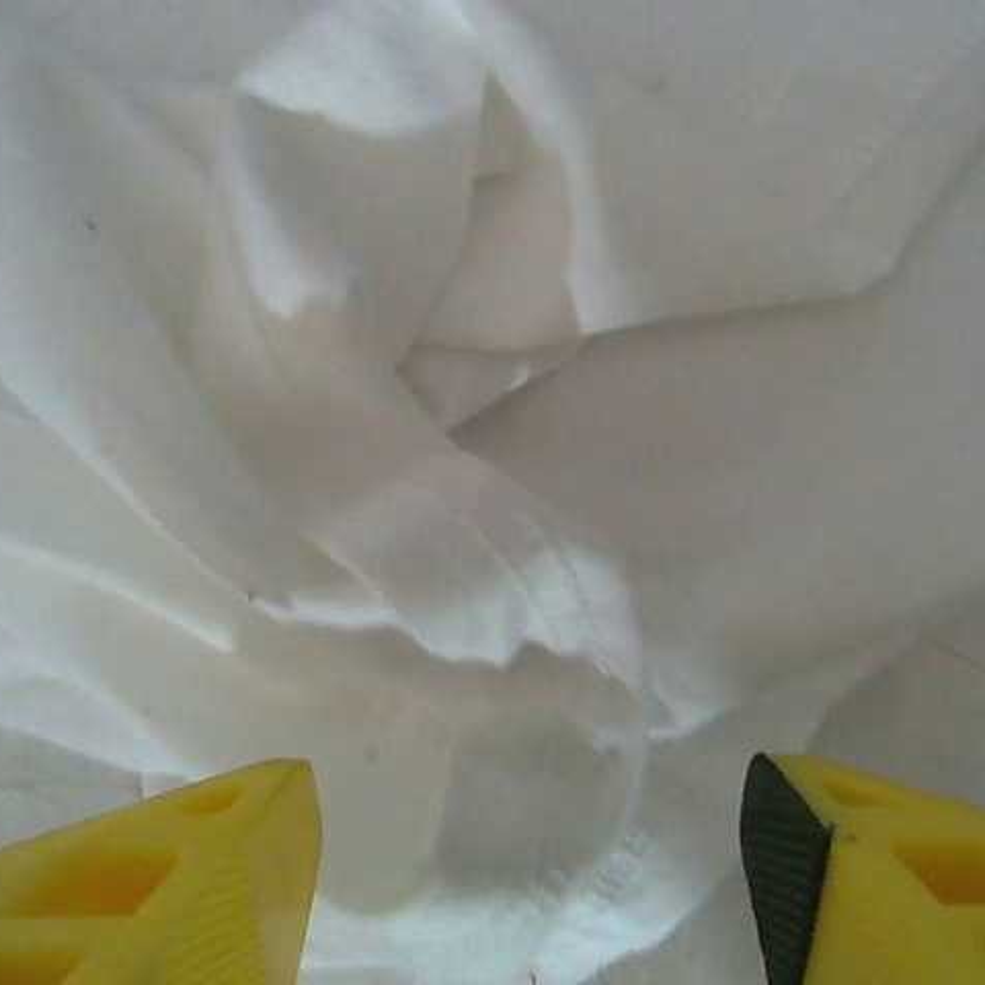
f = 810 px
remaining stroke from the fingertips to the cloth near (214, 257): 8.6 centimetres
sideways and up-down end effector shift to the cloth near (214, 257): Left 5.9 centimetres, then up 4.6 centimetres
